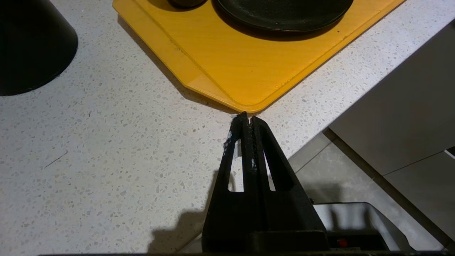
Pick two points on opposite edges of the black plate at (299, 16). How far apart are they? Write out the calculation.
Actual span ≈ 15.5 cm
Opposite edges: (229, 16), (342, 16)
Apparent span = 342 - 229 = 113 px
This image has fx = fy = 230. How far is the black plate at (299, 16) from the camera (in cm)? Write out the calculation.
Depth = focal length × actual span / apparent span = 230 × 15.5 / 113 = 31.5 cm
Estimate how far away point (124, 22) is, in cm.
33.8
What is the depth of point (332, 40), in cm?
31.5
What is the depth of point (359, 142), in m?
1.008
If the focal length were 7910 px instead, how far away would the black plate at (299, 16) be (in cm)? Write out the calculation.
Depth = focal length × actual span / apparent span = 7910 × 15.5 / 113 = 1085.0 cm
